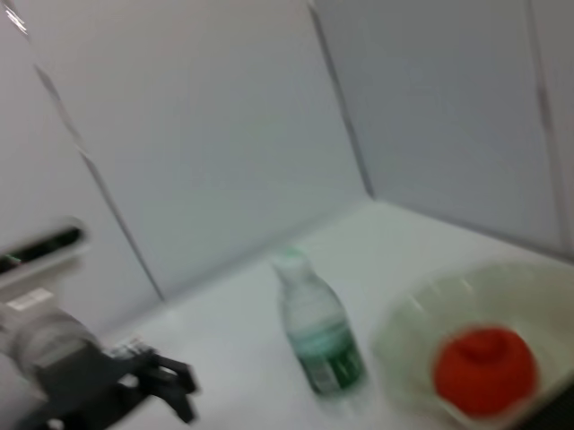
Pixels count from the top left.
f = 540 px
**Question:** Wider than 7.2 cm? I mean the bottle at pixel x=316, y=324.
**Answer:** no

